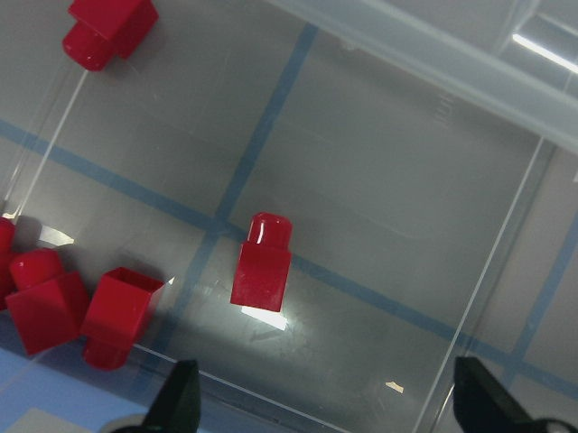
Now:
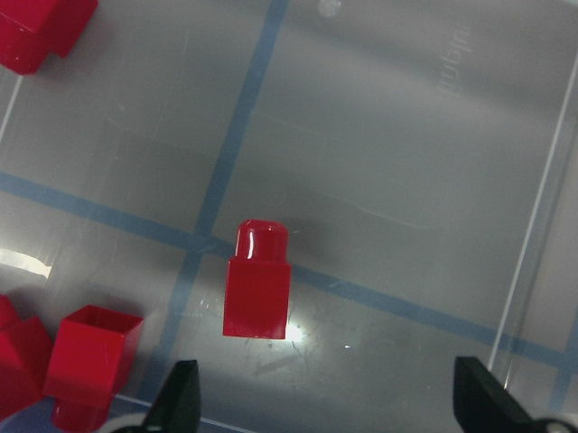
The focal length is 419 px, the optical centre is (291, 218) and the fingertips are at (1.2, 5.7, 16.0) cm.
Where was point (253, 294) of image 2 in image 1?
[259, 273]
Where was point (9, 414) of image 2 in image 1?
[49, 346]
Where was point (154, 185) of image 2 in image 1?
[186, 173]
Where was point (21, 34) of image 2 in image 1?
[95, 39]
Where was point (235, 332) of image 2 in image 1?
[240, 301]
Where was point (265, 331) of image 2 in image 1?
[265, 304]
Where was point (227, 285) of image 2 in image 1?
[238, 263]
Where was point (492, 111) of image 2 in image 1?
[477, 144]
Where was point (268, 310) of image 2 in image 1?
[269, 288]
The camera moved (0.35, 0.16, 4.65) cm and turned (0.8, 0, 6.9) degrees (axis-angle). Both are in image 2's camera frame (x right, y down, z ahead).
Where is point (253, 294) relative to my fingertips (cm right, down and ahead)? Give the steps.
In image 1: (259, 273)
Lens distortion: small
Corrected for the turn = (259, 273) rotated by (-0.8, 0, -6.9) degrees = (266, 282)
Disparity in x = 266 - 253 = 13 px
Pixels from centre = 266 - 291 = -25 px
Depth = (focal length * move right - pixels from centre * move ahead) / disparity = (419 * 0.35 - (-25) * 4.65) / 13 = (146.65 - (-116.25)) / 13 = 262.9 / 13 = 20.2 cm
Right of the camera = (x - centre x) * depth / focal length = (253 - 291) * 20.2 / 419 = -1.8 cm
Down from the camera = (y - centre y) * depth / focal length = (294 - 218) * 20.2 / 419 = 3.7 cm
From the fingertips = (right, down, depth) - fingertips = (-1.8, 3.7, 20.2) - (1.2, 5.7, 16.0) = (-3.0, -2.0, 4.2) cm
Between the fingers? no
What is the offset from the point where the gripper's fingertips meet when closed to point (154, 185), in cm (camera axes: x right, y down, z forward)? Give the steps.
In image 1: (186, 173)
Lens distortion: small
Corrected for the turn = (186, 173) rotated by (-0.8, 0, -6.9) degrees = (182, 192)
Disparity in x = 182 - 154 = 28 px
Pixels from centre = 182 - 291 = -109 px
Depth = (focal length * move right - pixels from centre * move ahead) / disparity = (419 * 0.35 - (-109) * 4.65) / 28 = (146.65 - (-506.85)) / 28 = 653.5 / 28 = 23.3 cm
Right of the camera = (x - centre x) * depth / focal length = (154 - 291) * 23.3 / 419 = -7.6 cm
Down from the camera = (y - centre y) * depth / focal length = (185 - 218) * 23.3 / 419 = -1.8 cm
From the fingertips = (right, down, depth) - fingertips = (-7.6, -1.8, 23.3) - (1.2, 5.7, 16.0) = (-8.8, -7.5, 7.3) cm
Between the fingers? no
